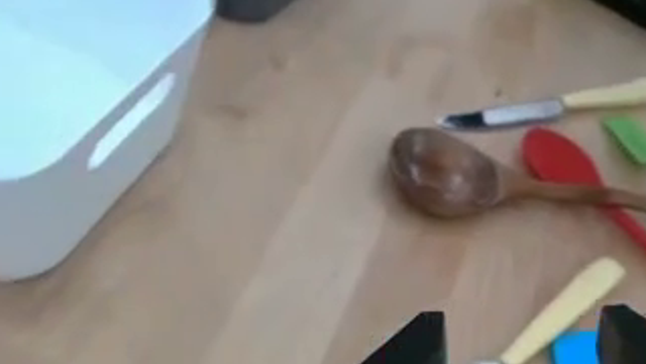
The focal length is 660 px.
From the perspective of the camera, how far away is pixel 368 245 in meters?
0.344

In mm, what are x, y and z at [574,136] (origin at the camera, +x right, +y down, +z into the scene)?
(178, -33, 441)

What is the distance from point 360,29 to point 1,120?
0.220 metres

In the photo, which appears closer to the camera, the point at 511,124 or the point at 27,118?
the point at 27,118

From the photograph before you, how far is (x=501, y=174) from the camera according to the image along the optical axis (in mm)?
378

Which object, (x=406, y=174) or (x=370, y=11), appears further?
(x=370, y=11)

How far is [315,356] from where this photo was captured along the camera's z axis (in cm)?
29.9

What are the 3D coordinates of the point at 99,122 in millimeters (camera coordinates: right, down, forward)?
(-76, -20, 250)

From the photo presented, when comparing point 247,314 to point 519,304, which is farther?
point 519,304

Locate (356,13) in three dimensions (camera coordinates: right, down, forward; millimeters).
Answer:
(25, -116, 460)

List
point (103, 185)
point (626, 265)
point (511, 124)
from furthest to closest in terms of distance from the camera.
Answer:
point (511, 124)
point (626, 265)
point (103, 185)

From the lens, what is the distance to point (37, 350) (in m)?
0.277

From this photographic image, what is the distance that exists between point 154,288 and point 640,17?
0.480m

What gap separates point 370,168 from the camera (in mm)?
376

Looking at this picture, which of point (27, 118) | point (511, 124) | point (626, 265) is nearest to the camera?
point (27, 118)

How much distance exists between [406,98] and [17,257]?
9.36 inches

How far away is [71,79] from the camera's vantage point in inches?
14.20

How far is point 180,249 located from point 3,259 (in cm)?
7.0

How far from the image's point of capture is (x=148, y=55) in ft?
1.143

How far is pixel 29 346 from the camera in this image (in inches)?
10.92

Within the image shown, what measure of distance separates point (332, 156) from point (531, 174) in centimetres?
13.1

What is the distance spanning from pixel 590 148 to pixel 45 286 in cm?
34.0

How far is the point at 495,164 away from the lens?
0.381 metres
